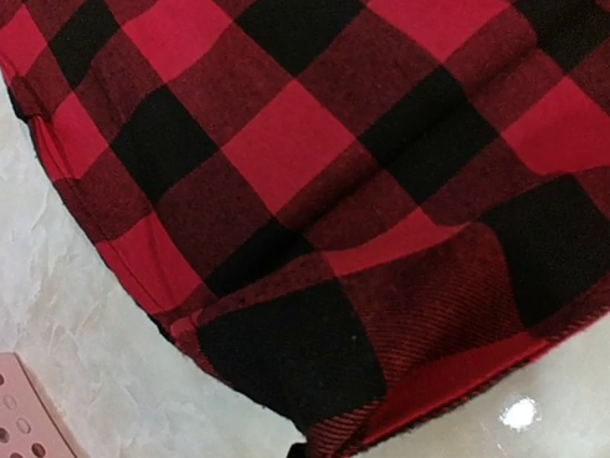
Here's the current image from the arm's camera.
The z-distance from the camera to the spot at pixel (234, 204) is 6.4 in.
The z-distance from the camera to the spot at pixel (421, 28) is 5.8 in.
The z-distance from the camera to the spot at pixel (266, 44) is 6.4 in.
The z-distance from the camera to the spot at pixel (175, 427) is 6.8 in.
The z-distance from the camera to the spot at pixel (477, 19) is 5.5 in.
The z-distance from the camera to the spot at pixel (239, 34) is 6.5 in.
